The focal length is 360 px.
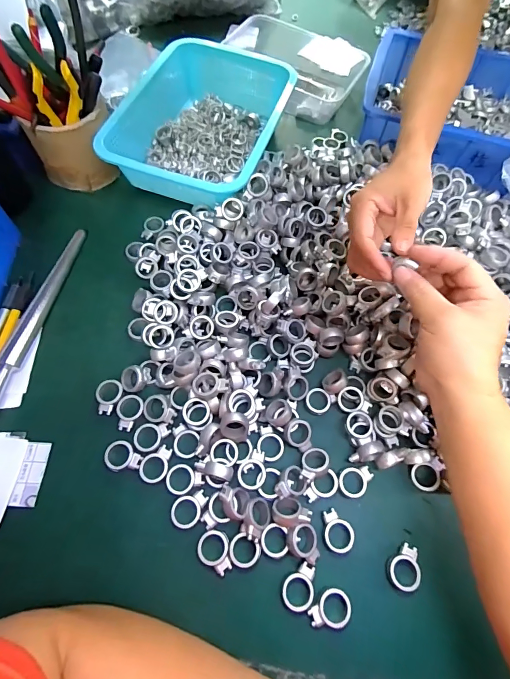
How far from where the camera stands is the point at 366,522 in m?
0.34

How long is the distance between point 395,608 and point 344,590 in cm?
4.4

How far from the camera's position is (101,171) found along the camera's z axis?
0.47 m

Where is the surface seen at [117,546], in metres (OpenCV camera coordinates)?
(-0.119, 0.179, 0.331)

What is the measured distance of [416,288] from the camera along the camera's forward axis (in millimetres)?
271

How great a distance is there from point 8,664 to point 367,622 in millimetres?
251

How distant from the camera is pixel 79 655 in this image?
243 millimetres

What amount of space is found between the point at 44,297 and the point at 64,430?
6.01 inches

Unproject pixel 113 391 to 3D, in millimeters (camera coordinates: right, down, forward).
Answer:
(-143, 51, 376)

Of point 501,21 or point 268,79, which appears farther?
point 501,21

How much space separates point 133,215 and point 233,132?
19.0cm

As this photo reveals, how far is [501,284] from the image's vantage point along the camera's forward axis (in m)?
0.38

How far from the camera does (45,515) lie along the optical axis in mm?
341

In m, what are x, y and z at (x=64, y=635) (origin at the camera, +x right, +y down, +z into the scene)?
(-0.121, 0.187, 0.246)

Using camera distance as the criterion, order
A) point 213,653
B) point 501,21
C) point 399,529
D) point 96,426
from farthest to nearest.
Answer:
1. point 501,21
2. point 96,426
3. point 399,529
4. point 213,653

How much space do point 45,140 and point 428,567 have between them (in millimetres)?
601

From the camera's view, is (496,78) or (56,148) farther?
(496,78)

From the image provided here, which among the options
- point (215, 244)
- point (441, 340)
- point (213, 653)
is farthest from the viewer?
point (215, 244)

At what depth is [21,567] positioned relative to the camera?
0.33 meters

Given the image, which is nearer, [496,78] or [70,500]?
[70,500]

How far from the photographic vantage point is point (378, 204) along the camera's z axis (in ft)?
0.99

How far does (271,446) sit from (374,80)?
490 mm

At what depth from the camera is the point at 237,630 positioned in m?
0.31
